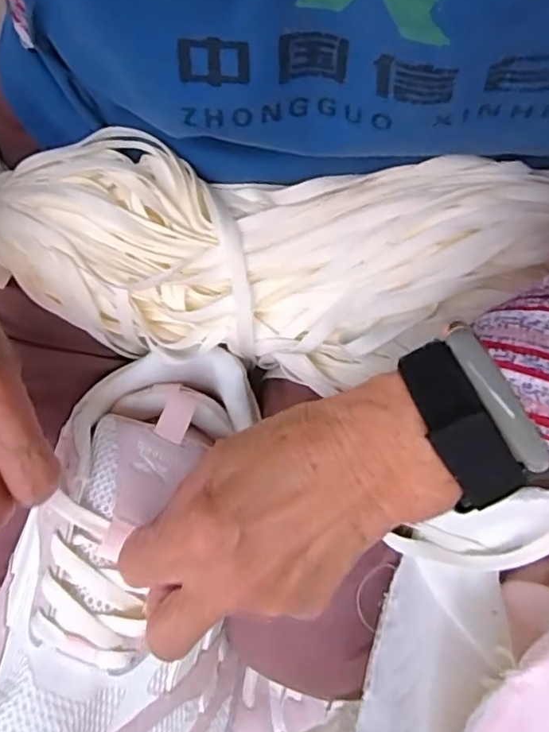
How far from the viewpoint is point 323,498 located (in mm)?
238

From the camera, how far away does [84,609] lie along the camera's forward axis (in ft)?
0.928

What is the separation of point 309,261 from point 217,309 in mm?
55

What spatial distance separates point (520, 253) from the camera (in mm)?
293

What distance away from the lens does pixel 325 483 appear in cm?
23.7

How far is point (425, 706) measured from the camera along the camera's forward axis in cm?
30.0

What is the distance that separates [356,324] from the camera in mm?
308

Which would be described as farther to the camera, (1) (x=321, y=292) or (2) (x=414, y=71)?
(1) (x=321, y=292)

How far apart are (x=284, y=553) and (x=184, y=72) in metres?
0.192

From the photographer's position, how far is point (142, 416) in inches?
13.76

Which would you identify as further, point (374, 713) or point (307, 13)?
point (374, 713)

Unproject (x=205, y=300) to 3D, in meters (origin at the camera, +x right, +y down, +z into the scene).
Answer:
(-0.038, -0.038, 0.328)

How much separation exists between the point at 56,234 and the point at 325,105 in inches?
6.05

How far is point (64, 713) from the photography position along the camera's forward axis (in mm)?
278

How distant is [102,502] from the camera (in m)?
0.295

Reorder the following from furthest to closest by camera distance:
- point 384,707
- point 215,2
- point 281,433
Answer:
point 384,707
point 281,433
point 215,2

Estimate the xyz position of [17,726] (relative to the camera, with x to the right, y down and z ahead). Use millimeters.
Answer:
(-111, 152, 269)

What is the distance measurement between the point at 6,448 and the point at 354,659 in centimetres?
19.3

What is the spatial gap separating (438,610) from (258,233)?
0.212 metres

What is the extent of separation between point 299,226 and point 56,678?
0.238 m

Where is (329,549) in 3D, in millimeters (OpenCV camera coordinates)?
(20, 69, 241)

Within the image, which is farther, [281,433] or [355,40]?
[281,433]

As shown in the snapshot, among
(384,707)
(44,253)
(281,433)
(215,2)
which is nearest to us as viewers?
(215,2)
